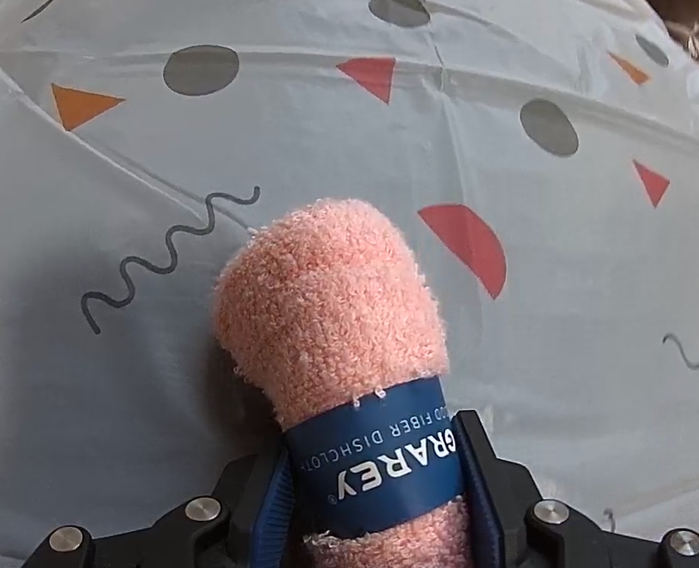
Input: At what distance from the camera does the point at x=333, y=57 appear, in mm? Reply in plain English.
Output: The camera is separated from the point at x=333, y=57 by 180 millimeters.
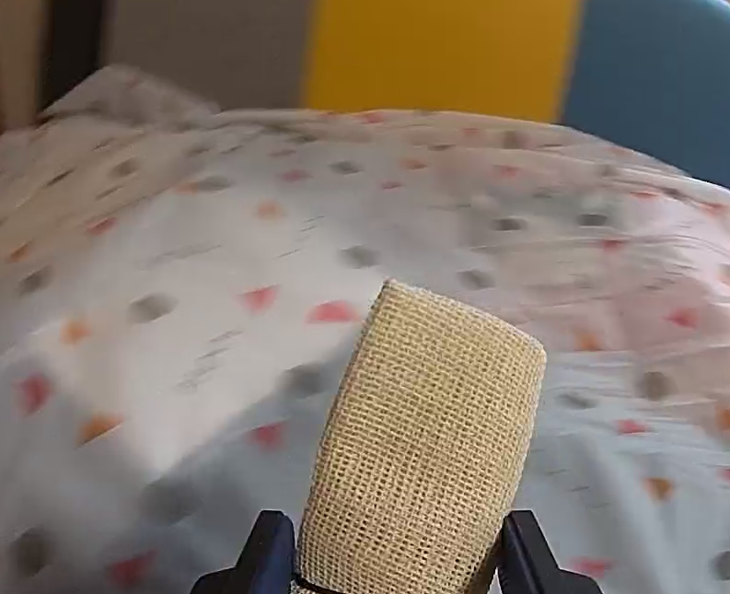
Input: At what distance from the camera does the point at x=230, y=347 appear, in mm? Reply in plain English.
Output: The camera is separated from the point at x=230, y=347 by 432 millimeters.
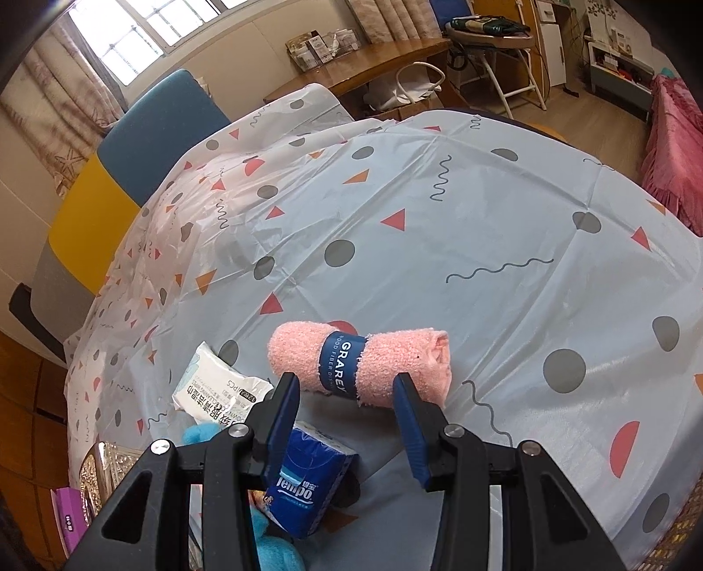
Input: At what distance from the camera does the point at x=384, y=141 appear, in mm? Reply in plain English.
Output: The camera is separated from the point at x=384, y=141 by 311 millimeters.
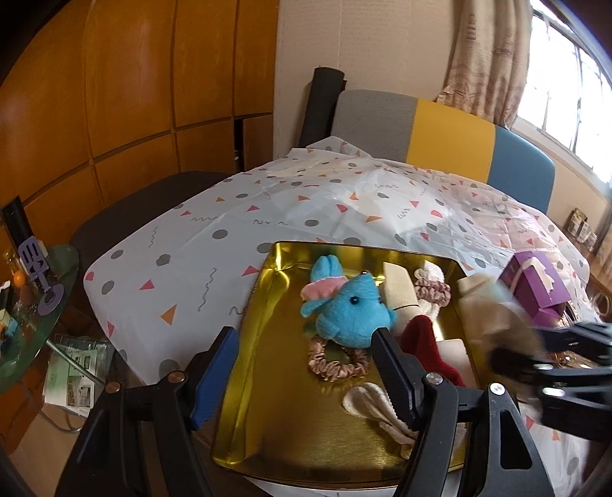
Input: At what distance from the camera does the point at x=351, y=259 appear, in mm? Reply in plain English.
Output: The camera is separated from the point at x=351, y=259 by 328 millimeters.
